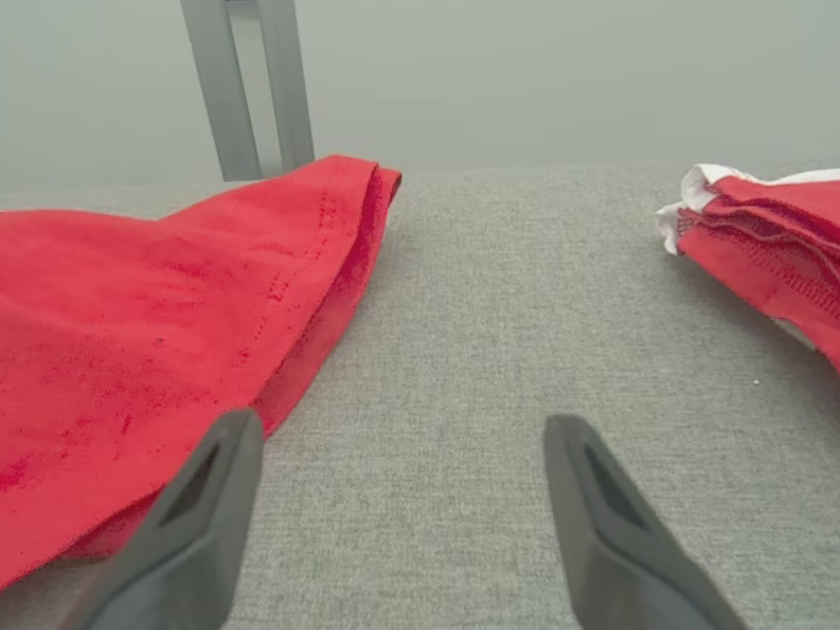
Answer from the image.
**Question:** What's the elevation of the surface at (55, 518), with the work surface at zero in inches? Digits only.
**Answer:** 0.7

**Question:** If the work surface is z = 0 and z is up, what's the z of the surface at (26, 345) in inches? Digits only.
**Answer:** 1.3

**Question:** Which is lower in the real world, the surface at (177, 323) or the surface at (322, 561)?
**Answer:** surface at (322, 561)

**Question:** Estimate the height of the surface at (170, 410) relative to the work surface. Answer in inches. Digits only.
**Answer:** 0.6

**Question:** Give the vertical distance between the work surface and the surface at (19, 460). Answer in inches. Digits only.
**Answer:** 0.7

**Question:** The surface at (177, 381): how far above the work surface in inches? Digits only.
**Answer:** 0.8

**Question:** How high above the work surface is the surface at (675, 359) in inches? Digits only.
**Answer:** 0.0

